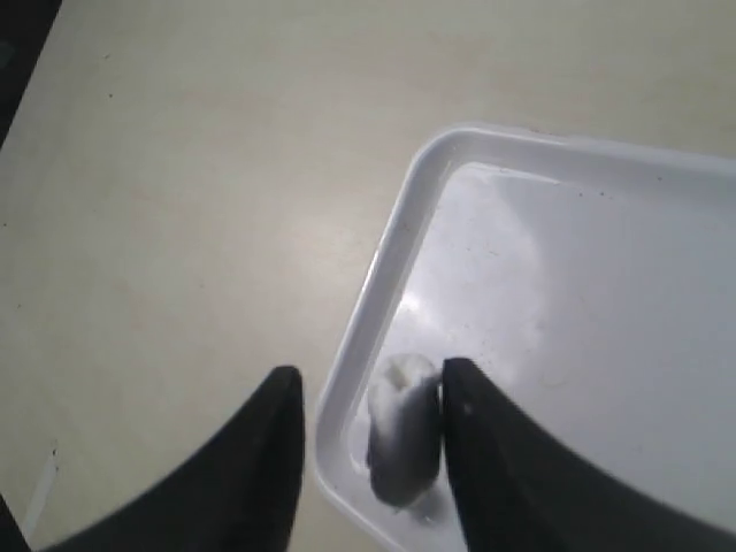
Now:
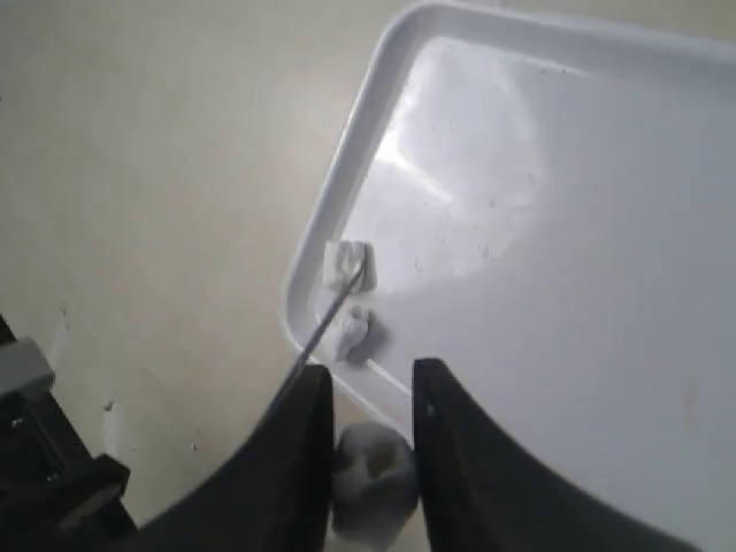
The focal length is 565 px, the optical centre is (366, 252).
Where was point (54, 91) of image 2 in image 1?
[63, 222]
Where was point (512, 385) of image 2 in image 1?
hidden
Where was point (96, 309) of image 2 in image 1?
[90, 451]
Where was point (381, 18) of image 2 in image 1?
[408, 149]
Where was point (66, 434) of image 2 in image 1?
out of view
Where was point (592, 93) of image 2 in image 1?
[638, 214]
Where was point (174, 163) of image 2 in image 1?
[189, 291]
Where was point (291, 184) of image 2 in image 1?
[317, 309]
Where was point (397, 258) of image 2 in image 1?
hidden
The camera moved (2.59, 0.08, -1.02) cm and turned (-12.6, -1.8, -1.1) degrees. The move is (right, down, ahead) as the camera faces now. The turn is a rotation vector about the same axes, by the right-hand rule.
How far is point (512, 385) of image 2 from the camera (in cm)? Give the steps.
In image 1: hidden, so can't triangulate
Depth by eye ≈ 23.0 cm
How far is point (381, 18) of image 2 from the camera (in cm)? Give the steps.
In image 1: (408, 149)
Lens distortion: small
With the camera's turn undone = (408, 149) rotated by (12.6, 1.8, 1.1) degrees = (433, 14)
Parallax in x = 433 - 381 = 52 px
Pixels from centre = 433 - 366 = 67 px
Depth = (focal length · move right - pixels from centre · move ahead) / parallax = (565 · 2.59 - 67 · (-1.02)) / 52 = (1463.35 - (-68.34)) / 52 = 1531.69 / 52 = 29.5 cm
